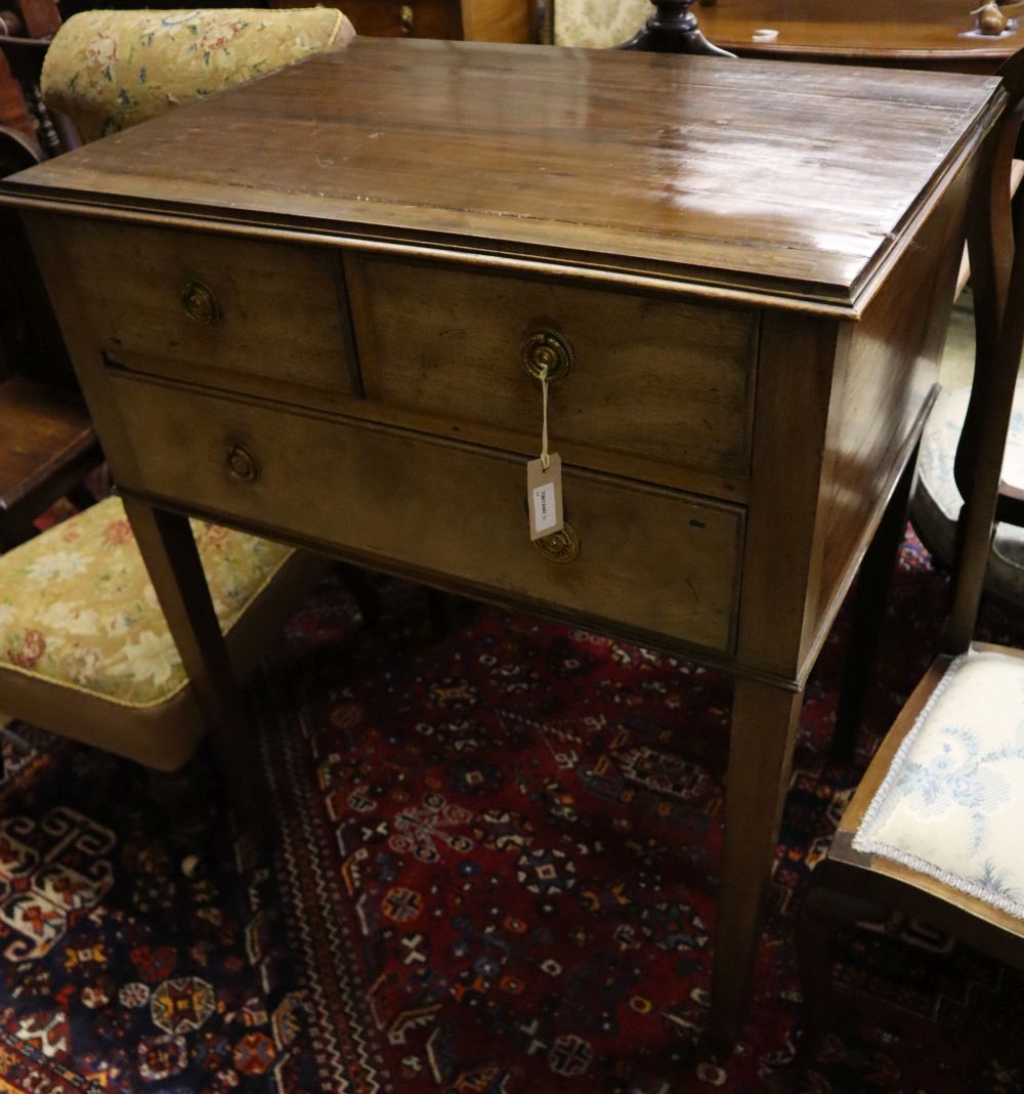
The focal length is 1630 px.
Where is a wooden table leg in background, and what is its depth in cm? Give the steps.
Location: (749, 840)
Endpoints: (722, 1050), (768, 686)
Span in pixels = sqrt((768 - 722)^2 + (1050 - 686)^2) = 367 px
True span: about 40.0 cm
Depth = focal length * true span / span in pixels = 1630 * 40.0 / 367 = 177.7 cm
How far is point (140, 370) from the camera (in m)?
1.846
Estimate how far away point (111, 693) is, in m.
2.123
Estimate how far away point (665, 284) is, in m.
1.445
